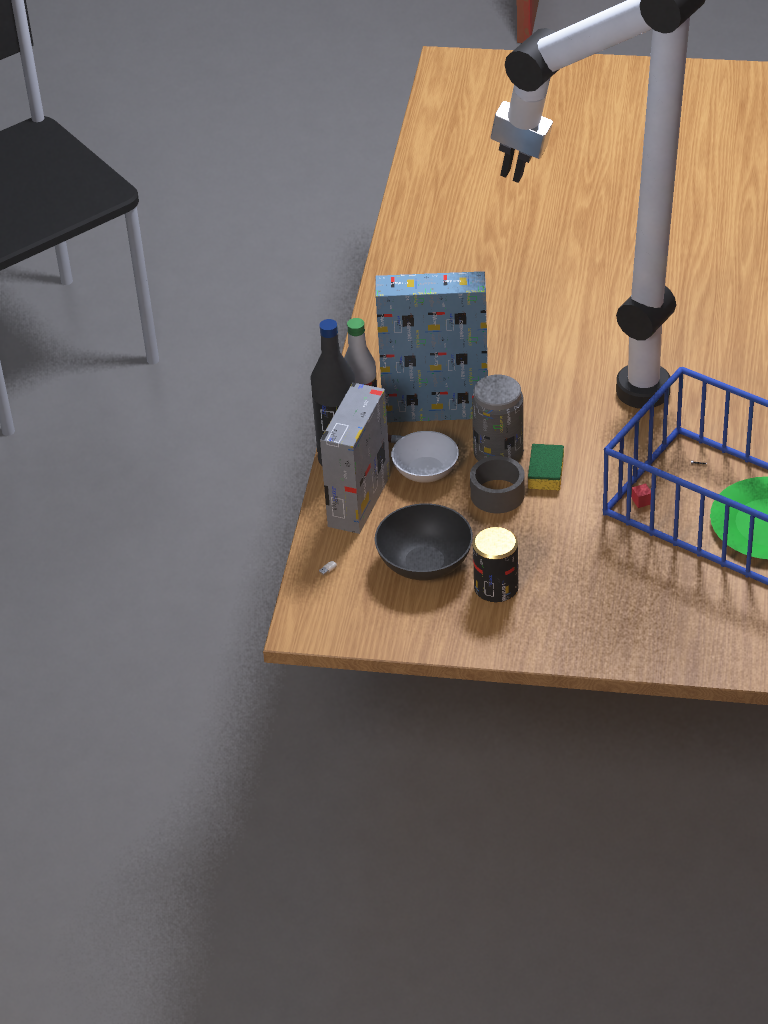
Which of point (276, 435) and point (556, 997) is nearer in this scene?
point (556, 997)

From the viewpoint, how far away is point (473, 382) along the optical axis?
415.2cm

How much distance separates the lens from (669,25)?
3647 mm

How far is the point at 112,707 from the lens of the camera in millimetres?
4568

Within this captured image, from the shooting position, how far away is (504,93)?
16.279ft

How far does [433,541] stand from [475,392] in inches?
10.73

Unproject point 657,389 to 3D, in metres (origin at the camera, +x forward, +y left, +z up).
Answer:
(4.194, -0.490, 0.219)

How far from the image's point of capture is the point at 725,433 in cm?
408.5

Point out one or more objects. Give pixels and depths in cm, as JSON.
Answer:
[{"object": "can", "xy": [495, 564], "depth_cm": 381.1}]

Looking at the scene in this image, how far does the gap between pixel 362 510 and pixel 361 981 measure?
0.82m

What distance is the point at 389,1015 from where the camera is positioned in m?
4.02

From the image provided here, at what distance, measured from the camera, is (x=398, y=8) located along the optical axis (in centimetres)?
636.7

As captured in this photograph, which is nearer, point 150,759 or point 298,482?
point 150,759

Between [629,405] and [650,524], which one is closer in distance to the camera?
[650,524]

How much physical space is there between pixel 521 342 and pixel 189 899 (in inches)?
46.84

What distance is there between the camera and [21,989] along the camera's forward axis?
13.447 ft

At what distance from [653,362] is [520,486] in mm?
361

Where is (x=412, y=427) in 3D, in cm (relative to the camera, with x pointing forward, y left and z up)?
(420.4, -5.1, 15.2)
